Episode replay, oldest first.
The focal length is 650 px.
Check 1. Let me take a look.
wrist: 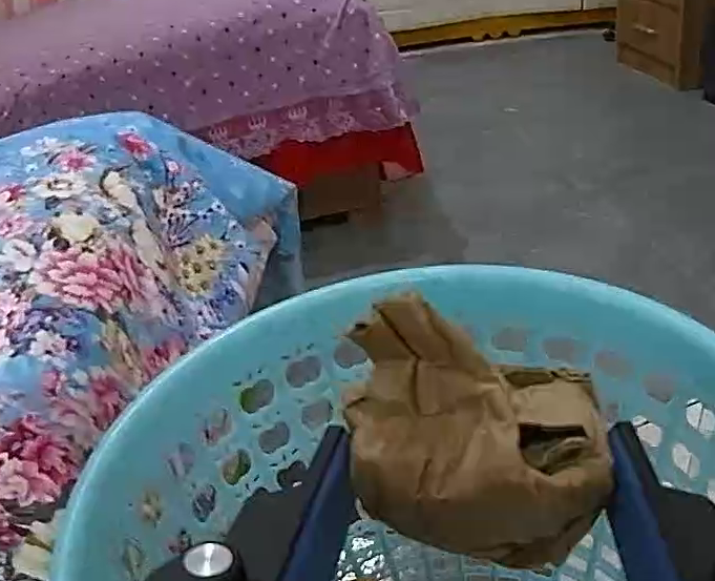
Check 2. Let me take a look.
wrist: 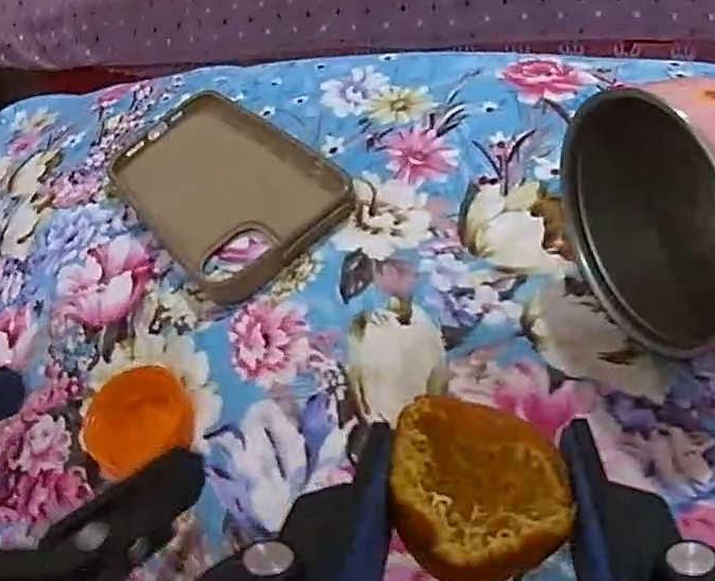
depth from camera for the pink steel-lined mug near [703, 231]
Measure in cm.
17.0

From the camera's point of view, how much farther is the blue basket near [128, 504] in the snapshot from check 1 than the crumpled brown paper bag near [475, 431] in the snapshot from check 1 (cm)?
11.4

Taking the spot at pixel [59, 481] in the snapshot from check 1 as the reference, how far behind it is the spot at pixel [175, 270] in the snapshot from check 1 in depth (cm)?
23.2

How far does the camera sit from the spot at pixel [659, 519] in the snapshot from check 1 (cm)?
8.1

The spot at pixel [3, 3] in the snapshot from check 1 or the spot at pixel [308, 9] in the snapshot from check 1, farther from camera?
spot at pixel [3, 3] in the snapshot from check 1

